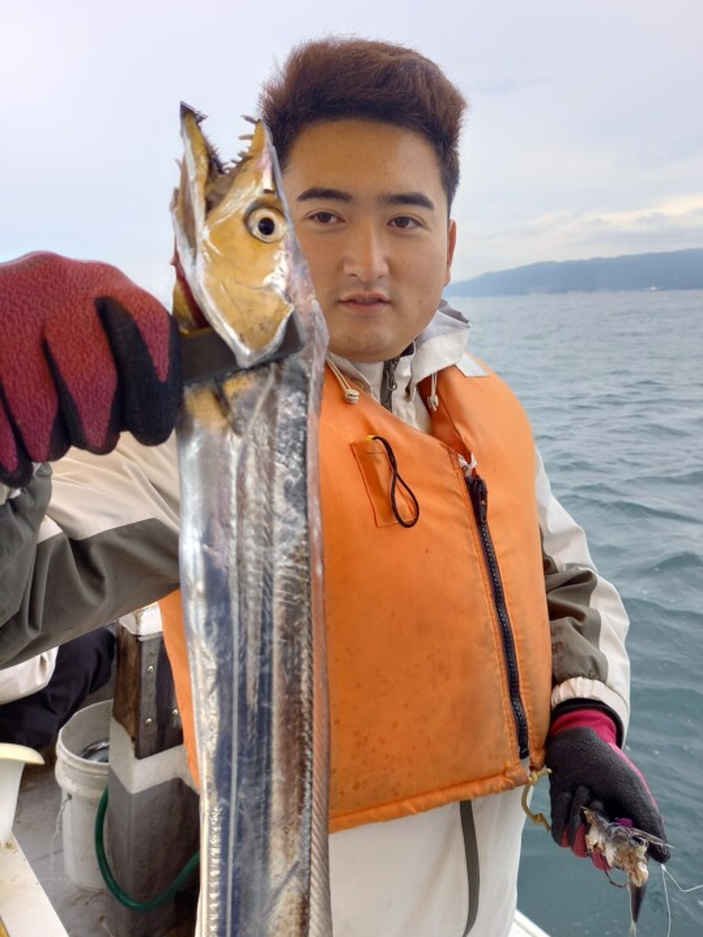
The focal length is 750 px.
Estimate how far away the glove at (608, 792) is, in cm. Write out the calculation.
Edges: (584, 705), (584, 857)
Actual size ≈ 15.6 cm
Apparent size = 857 - 705 = 152 px
Depth = focal length * actual size / apparent size = 750 * 15.6 / 152 = 77.0 cm
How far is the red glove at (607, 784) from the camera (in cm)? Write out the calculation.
Edges: (584, 705), (584, 857)
Actual size ≈ 15.6 cm
Apparent size = 857 - 705 = 152 px
Depth = focal length * actual size / apparent size = 750 * 15.6 / 152 = 77.0 cm
